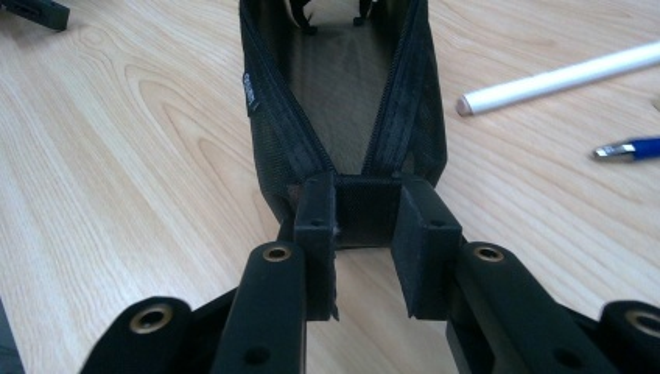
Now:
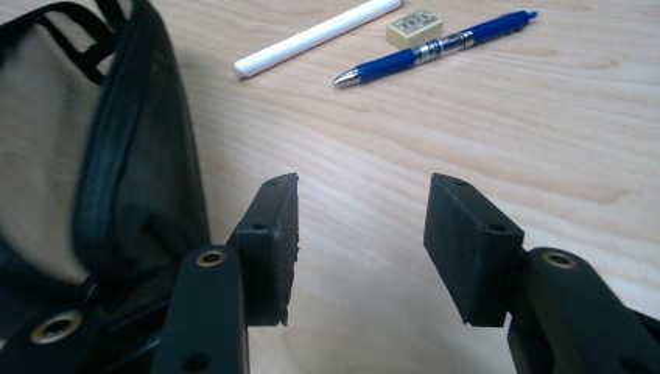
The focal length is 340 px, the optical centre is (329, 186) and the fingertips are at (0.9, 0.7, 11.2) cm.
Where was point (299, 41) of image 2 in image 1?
[540, 84]
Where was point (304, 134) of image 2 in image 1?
[556, 213]
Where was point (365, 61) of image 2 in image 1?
[636, 134]
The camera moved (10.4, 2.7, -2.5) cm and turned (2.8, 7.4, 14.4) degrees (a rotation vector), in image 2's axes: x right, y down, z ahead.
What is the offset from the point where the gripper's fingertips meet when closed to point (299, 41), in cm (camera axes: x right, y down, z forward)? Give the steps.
Match in image 1: (540, 84)
Lens distortion: small
Corrected for the turn = (540, 84) rotated by (-2.8, -7.4, -14.4) degrees = (454, 67)
Parallax in x = 454 − 299 = 155 px
Pixels from centre = 454 − 329 = 125 px
Depth = (focal length × move right − pixels from centre × move ahead) ÷ parallax = (340 × 10.4 − 125 × (-2.5)) ÷ 155 = (3536 − (-312.5)) ÷ 155 = 3848.5 ÷ 155 = 24.8 cm
Right of the camera = (x − centre x) × depth ÷ focal length = (299 − 329) × 24.8 ÷ 340 = -2.2 cm
Down from the camera = (y − centre y) × depth ÷ focal length = (41 − 186) × 24.8 ÷ 340 = -10.6 cm
Offset = (right, down, depth) − fingertips = (-2.2, -10.6, 24.8) − (0.9, 0.7, 11.2) = (-3.1, -11.3, 13.6) cm
Would closing now pinch that exact spot? no
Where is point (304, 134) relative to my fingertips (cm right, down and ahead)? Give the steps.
Match in image 1: (556, 213)
Lens distortion: small
Corrected for the turn = (556, 213) rotated by (-2.8, -7.4, -14.4) degrees = (499, 179)
Parallax in x = 499 − 304 = 195 px
Pixels from centre = 499 − 329 = 170 px
Depth = (focal length × move right − pixels from centre × move ahead) ÷ parallax = (340 × 10.4 − 170 × (-2.5)) ÷ 195 = (3536 − (-425)) ÷ 195 = 3961 ÷ 195 = 20.3 cm
Right of the camera = (x − centre x) × depth ÷ focal length = (304 − 329) × 20.3 ÷ 340 = -1.5 cm
Down from the camera = (y − centre y) × depth ÷ focal length = (134 − 186) × 20.3 ÷ 340 = -3.1 cm
Offset = (right, down, depth) − fingertips = (-1.5, -3.1, 20.3) − (0.9, 0.7, 11.2) = (-2.4, -3.8, 9.1) cm
Would closing now pinch that exact spot? no
